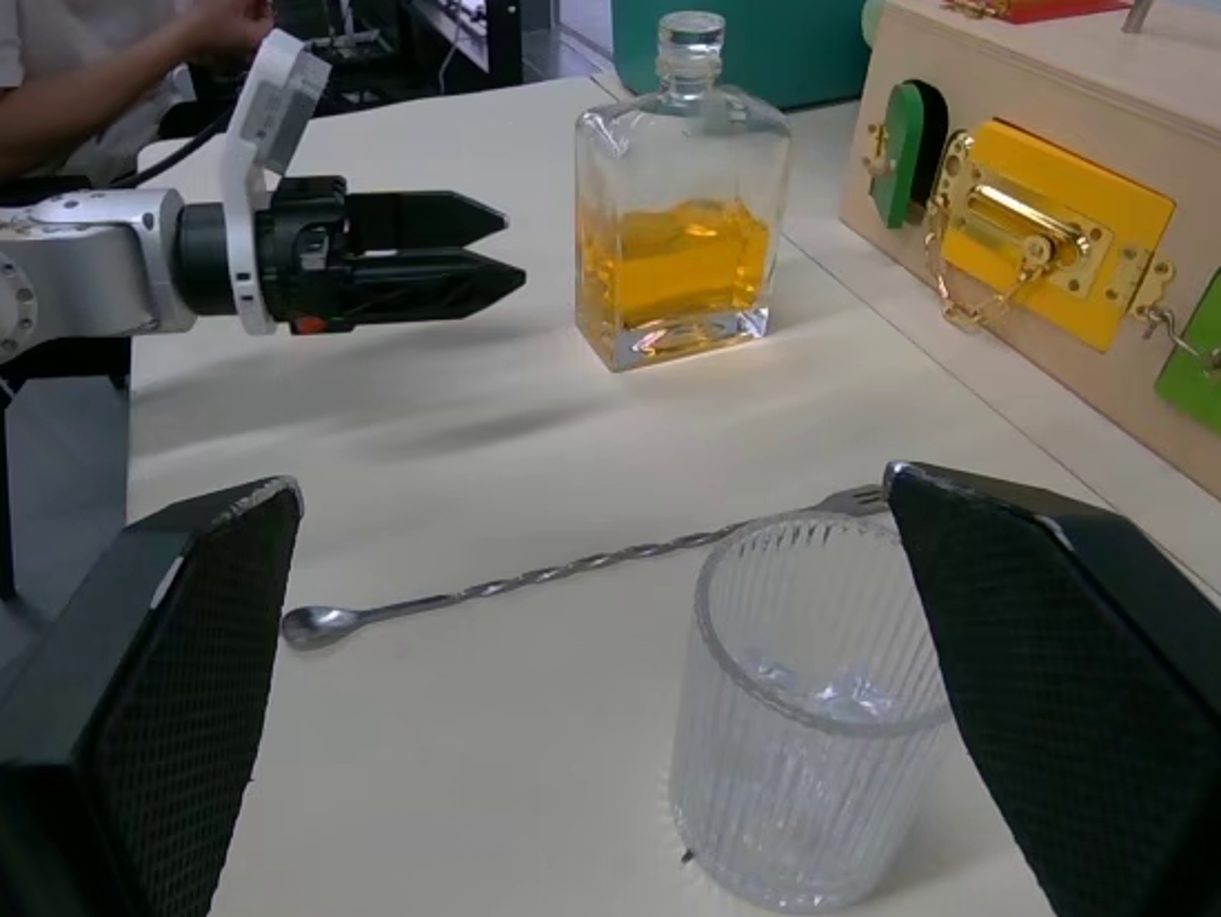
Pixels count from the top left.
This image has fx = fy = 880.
Question: Say the depth of the yellow-labelled bottle. Report lengths in cm.
Answer: about 39 cm

Question: What is the maximum extent of the yellow-labelled bottle (cm)?
Answer: about 16 cm

Question: gripper aperture needed for the yellow-labelled bottle (cm)?
Answer: about 10 cm

